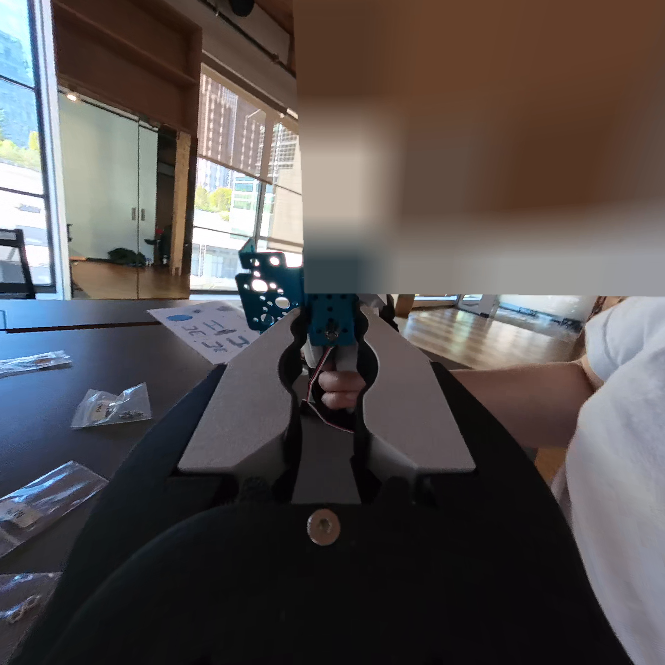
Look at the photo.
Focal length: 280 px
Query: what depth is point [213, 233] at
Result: 3.63 m.
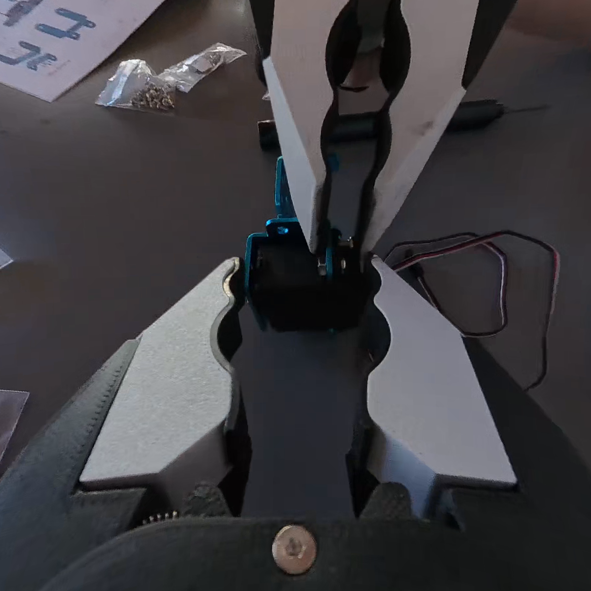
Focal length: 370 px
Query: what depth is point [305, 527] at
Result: 0.05 m.
